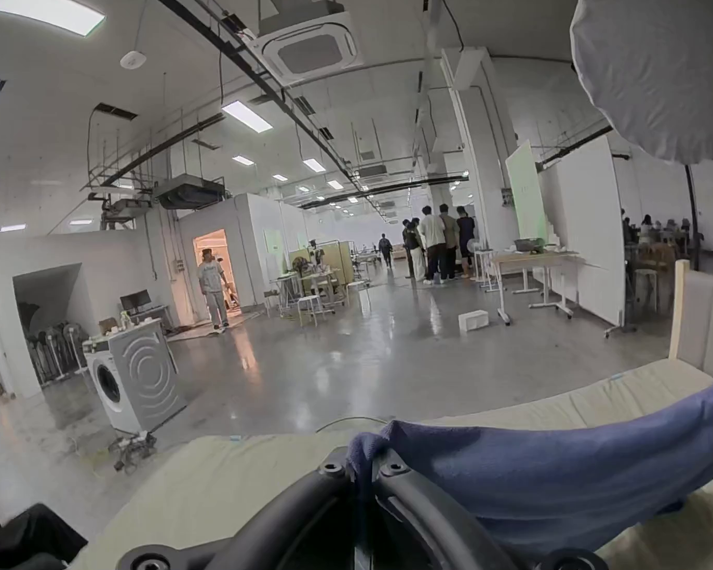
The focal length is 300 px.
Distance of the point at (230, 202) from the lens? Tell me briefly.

I'd estimate 6.86 m.

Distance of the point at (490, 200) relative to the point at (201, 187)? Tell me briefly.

The distance is about 6.29 m.

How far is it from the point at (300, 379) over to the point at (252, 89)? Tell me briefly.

Around 4.66 m, point to point.

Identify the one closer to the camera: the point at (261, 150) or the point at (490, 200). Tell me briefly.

The point at (490, 200) is nearer.

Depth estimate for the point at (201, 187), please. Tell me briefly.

Maybe 6.12 m.

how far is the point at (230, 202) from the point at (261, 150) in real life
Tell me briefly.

That's roughly 1.60 m.

